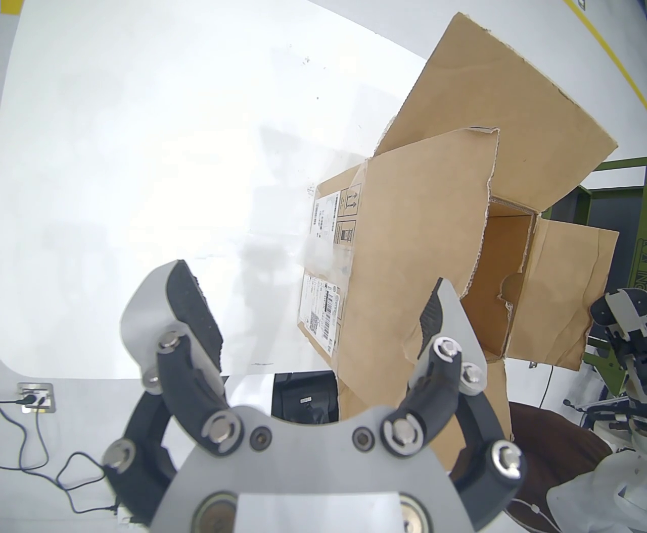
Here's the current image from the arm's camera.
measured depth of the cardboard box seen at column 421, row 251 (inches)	6.8
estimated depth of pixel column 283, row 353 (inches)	16.5
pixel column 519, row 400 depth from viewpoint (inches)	74.0
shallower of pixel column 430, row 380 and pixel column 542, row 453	pixel column 430, row 380
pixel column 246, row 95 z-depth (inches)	13.2
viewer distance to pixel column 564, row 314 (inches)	13.1
